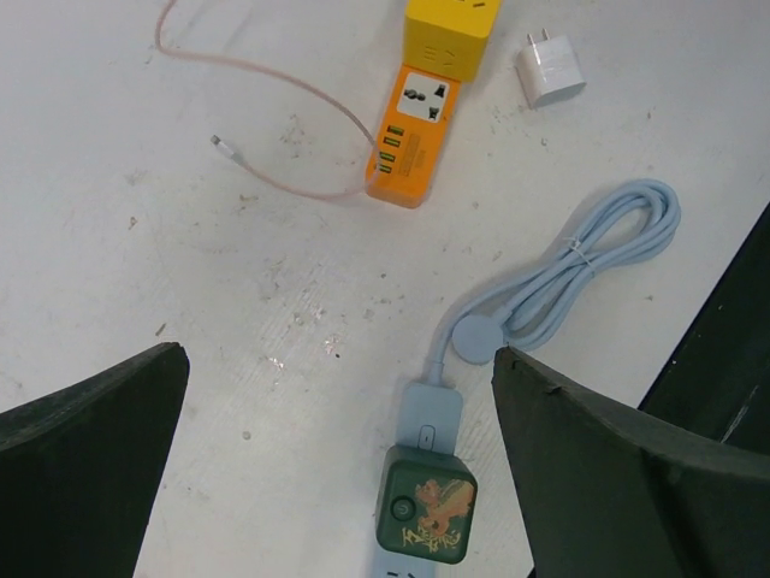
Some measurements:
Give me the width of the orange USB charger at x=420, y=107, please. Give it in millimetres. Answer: Approx. 50 millimetres.
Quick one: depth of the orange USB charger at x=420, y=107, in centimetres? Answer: Approx. 40.0 centimetres.
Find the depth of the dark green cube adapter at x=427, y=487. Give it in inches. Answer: Approx. 12.7 inches.
